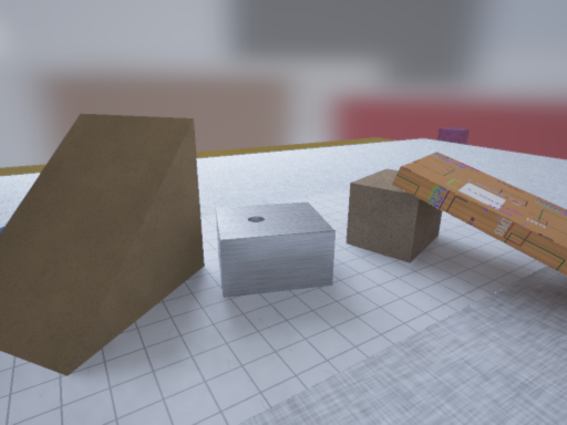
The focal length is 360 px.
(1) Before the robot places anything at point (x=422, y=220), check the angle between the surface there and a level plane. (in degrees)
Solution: approximately 90°
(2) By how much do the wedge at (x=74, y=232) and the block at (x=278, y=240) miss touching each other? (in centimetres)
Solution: approximately 1.1 centimetres
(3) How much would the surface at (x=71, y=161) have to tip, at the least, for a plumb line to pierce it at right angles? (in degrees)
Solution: approximately 43°
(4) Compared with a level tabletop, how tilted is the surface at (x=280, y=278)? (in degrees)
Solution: approximately 90°
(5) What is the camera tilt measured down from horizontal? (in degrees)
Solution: approximately 19°
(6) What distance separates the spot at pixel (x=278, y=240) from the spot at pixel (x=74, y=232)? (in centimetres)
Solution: approximately 12.7 centimetres
